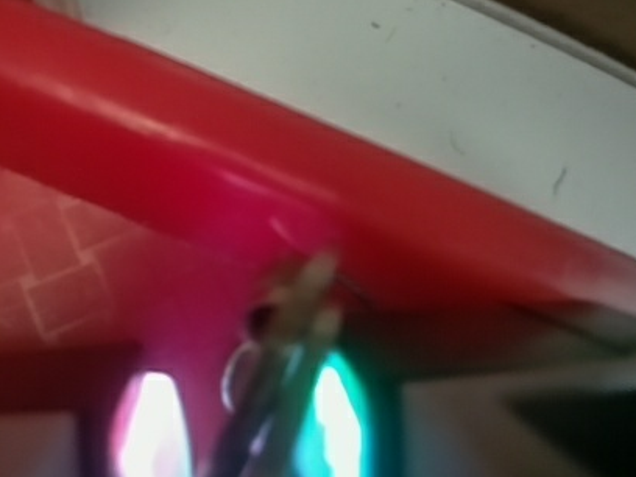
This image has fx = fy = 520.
Operator: For the point at <628, 304> and the point at <507, 91>, whose distance to the camera is larger?
Robot: The point at <507, 91>.
Operator: What's the depth to the point at <208, 61>? Roughly is fine.
Robot: 3 inches.
Operator: the point at <610, 108> further than 3 inches from cam
Write 1 for yes and 0 for no.
Robot: 1
Operator: Find the depth of the point at <512, 39>. Roughly is fine.
Robot: 4 inches.
Operator: I'm checking: the point at <508, 130> further than 9 inches from the camera? Write 1 for yes and 0 for no.
Robot: 0
Operator: Tell me the distance between the point at <628, 304> and the point at <208, 61>. Roughly is fine.
Robot: 3 inches.
